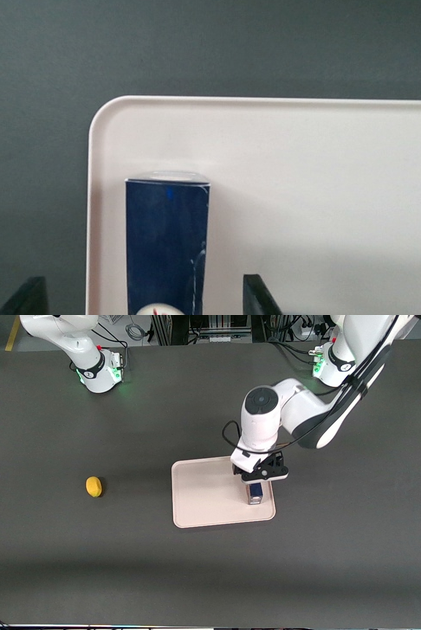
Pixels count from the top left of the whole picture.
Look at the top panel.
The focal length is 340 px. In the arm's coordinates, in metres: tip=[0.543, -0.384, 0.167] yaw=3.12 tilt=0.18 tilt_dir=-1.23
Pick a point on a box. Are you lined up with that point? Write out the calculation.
Box: at (166, 259)
Where the gripper would land: (152, 253)
Gap right in the image ≈ 0.010 m
Gap up in the image ≈ -0.004 m
Image right, in the arm's axes = (cos(yaw), sin(yaw)) = (cos(3.12), sin(3.12)) = (-1.000, 0.022)
Image up, in the arm's axes = (-sin(yaw), cos(yaw)) = (-0.022, -1.000)
Move = gap right * image right + gap up * image up = 0.010 * (-1.000, 0.022) + (-0.004) * (-0.022, -1.000) = (-0.010, 0.004) m
Target = tip + move = (0.543, -0.384) + (-0.010, 0.004) = (0.533, -0.380) m
Distance to move = sqrt((-0.010)^2 + 0.004^2) = 0.011 m
Lined up (within 0.02 m)? 0.011 < 0.02, so yes
